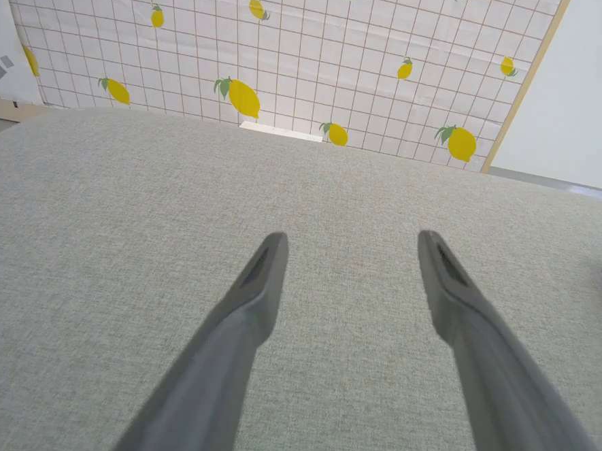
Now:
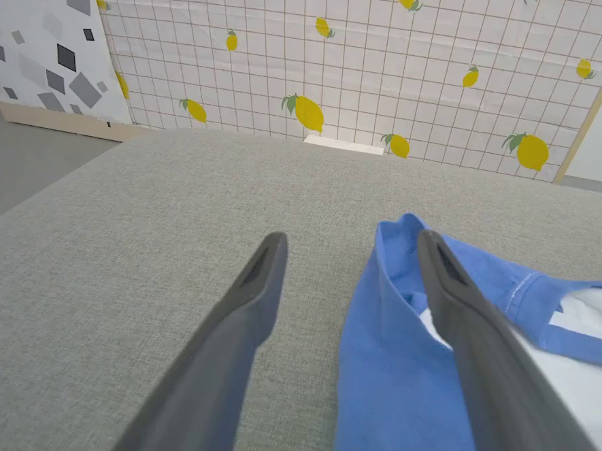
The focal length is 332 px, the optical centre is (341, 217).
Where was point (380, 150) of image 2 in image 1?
[319, 139]
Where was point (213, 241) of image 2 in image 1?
[119, 225]
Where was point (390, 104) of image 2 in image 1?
[327, 92]
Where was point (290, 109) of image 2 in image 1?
[224, 93]
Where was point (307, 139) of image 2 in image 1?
[242, 125]
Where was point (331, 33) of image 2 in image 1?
[266, 16]
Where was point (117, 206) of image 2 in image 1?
[8, 189]
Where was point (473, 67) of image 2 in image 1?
[407, 60]
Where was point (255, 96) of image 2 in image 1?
[185, 77]
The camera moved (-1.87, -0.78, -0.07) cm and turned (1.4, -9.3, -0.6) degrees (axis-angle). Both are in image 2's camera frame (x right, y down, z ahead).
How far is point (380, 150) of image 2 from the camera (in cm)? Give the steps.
Match in image 1: (319, 139)
Lens distortion: small
Corrected for the turn = (319, 139) rotated by (-1.4, 9.3, 0.6) degrees = (374, 147)
Disparity in x = 374 − 380 = -6 px, too small to triangulate
Depth ≈ 90.2 cm
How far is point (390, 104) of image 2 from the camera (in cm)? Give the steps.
Match in image 1: (327, 92)
Lens distortion: small
Corrected for the turn = (327, 92) rotated by (-1.4, 9.3, 0.6) degrees = (382, 101)
Disparity in x = 382 − 390 = -8 px, too small to triangulate
Depth ≈ 82.7 cm
